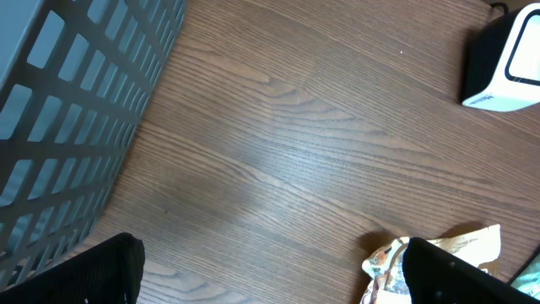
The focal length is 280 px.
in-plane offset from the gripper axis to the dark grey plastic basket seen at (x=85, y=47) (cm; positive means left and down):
(10.8, -5.8)
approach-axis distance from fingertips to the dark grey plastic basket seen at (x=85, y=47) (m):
0.099
